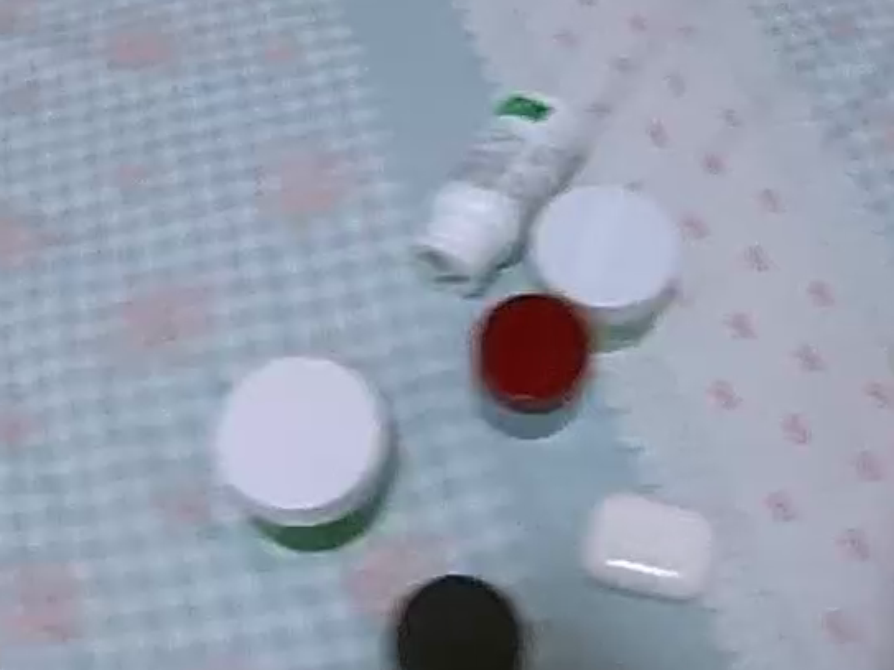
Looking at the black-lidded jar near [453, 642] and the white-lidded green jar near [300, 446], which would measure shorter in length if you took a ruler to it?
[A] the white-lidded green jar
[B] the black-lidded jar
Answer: [B]
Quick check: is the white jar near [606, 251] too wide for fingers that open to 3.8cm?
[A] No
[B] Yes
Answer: [B]
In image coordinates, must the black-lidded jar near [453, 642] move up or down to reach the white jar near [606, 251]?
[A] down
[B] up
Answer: [B]
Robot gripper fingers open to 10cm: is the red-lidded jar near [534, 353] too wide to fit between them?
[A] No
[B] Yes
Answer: [A]
